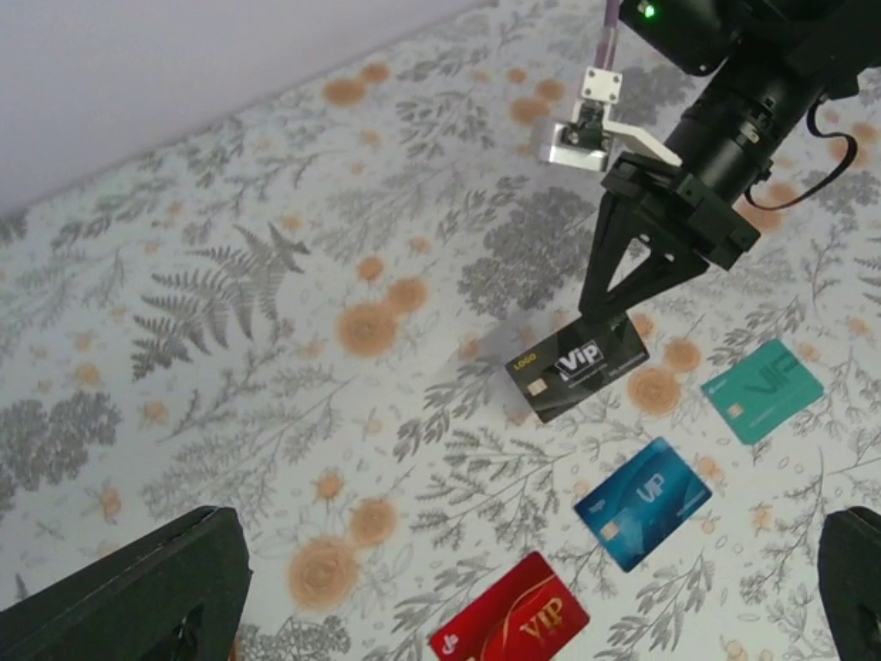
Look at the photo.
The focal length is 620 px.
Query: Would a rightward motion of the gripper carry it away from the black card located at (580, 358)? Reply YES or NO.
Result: NO
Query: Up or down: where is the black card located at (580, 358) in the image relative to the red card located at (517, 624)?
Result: up
